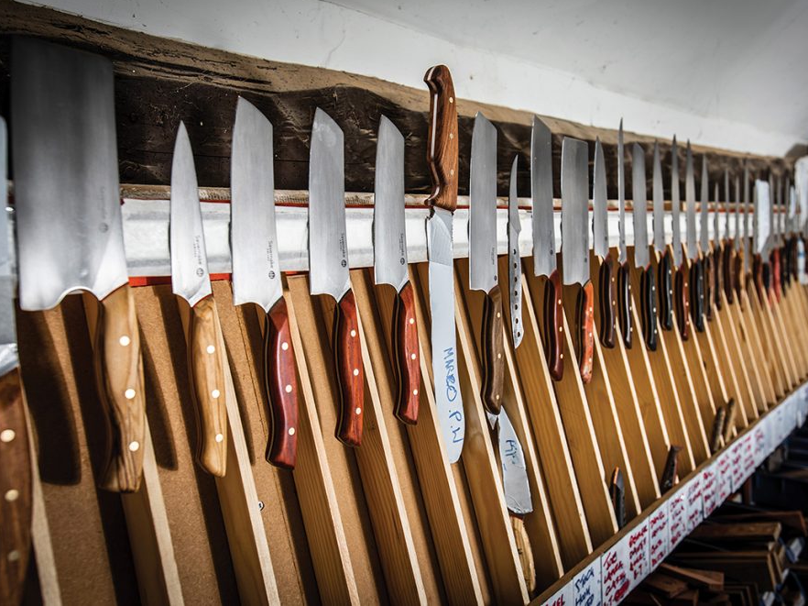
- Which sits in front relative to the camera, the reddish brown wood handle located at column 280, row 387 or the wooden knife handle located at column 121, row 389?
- It looks like the wooden knife handle is nearer.
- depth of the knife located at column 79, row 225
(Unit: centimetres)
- About 51.7 cm.
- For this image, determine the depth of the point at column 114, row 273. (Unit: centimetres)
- About 52.7 cm from the camera.
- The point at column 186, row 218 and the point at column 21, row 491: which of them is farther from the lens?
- I'd go with the point at column 186, row 218.
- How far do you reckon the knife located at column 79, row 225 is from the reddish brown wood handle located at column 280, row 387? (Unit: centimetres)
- Somewhere around 18.2 cm.
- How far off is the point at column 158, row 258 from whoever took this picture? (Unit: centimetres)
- Close to 57.2 cm.
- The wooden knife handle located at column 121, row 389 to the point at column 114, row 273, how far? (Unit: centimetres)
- Straight line: 7.5 cm.
